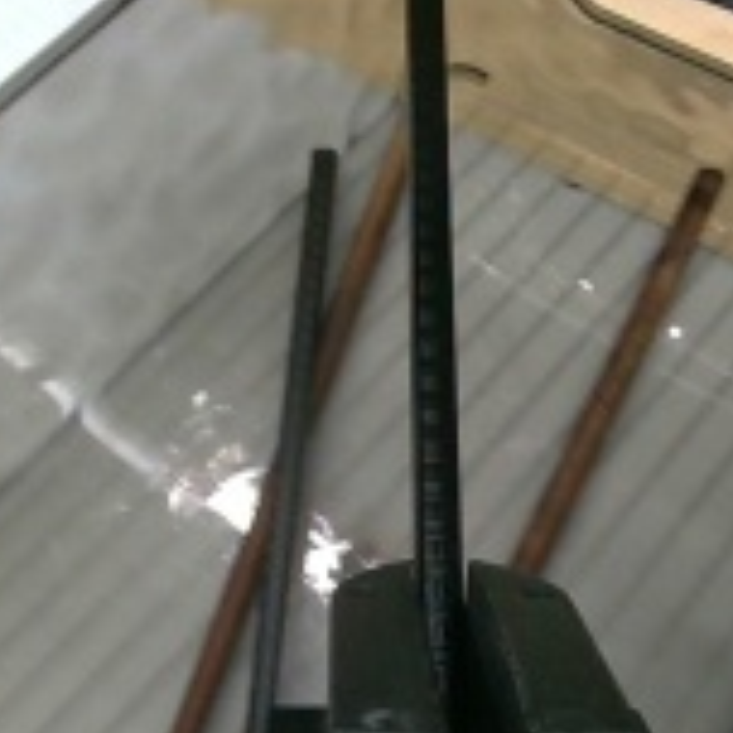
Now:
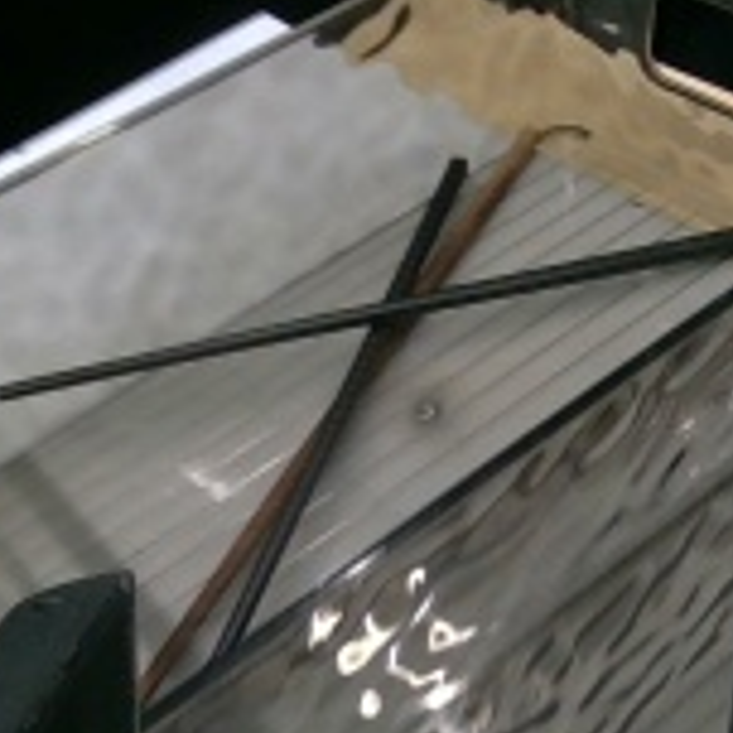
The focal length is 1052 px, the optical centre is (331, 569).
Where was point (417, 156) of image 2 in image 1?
[272, 149]
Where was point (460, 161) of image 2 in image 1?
[326, 150]
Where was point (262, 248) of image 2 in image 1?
[79, 332]
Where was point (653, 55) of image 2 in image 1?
out of view
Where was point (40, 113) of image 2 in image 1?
out of view
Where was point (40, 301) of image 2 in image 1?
out of view
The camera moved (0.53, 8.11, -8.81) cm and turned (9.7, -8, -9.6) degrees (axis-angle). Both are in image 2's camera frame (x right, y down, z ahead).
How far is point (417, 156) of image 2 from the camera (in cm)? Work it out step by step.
Match in image 1: (272, 149)
Lens distortion: small
Without the rotation = (272, 149) rotated by (-9.7, 8, 9.6) degrees = (471, 350)
Disparity in y = 350 - 156 = 194 px
Pixels from centre = 350 - 569 = -219 px
Depth = (focal length * move down - pixels from centre * move ahead) / disparity = (1052 * 8.11 - (-219) * (-8.81)) / 194 = (8531.72 - 1929.39) / 194 = 6602.33 / 194 = 34.0 cm
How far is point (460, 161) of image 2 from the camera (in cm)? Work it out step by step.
Match in image 1: (326, 150)
Lens distortion: small
Without the rotation = (326, 150) rotated by (-9.7, 8, 9.6) degrees = (523, 357)
Disparity in y = 357 - 161 = 196 px
Pixels from centre = 357 - 569 = -212 px
Depth = (focal length * move down - pixels from centre * move ahead) / disparity = (1052 * 8.11 - (-212) * (-8.81)) / 196 = (8531.72 - 1867.72) / 196 = 6664 / 196 = 34.0 cm
